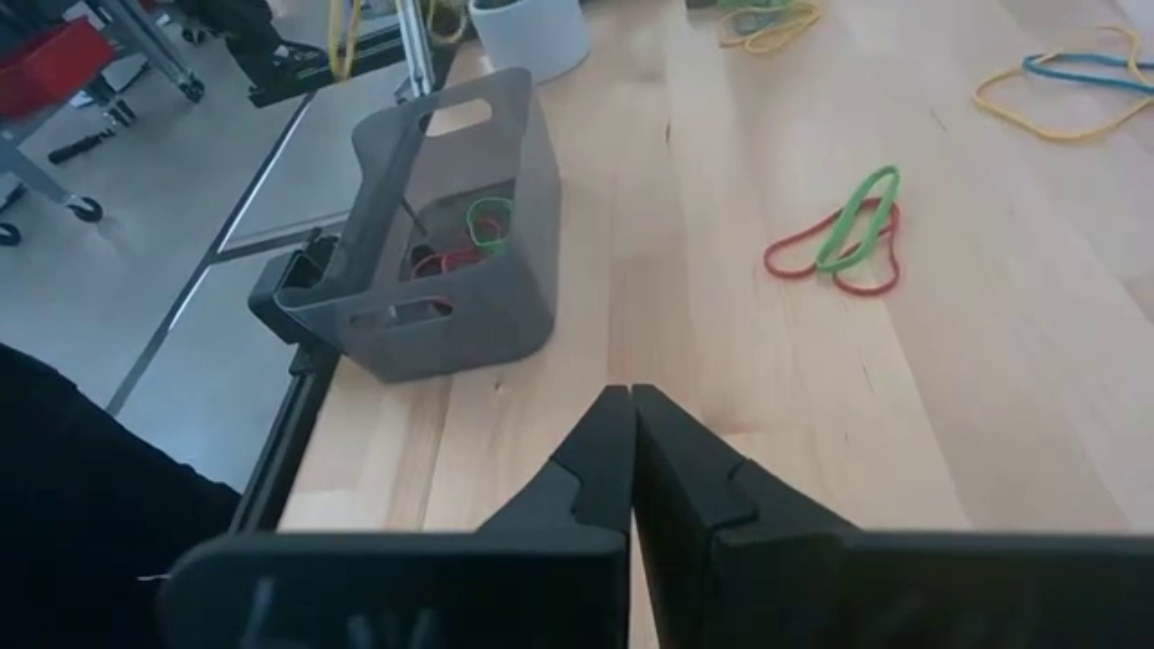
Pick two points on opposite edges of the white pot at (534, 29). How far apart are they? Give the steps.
Real size: about 9.8 cm
Edges: (482, 41), (588, 41)
Size in pixels = 588 - 482 = 106 px
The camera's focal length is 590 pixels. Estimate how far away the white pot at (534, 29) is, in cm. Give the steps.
Depth = focal length * real size / size in pixels = 590 * 9.8 / 106 = 54.5 cm
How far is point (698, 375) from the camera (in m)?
0.289
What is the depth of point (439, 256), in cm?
39.7
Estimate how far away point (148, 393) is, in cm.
199.0
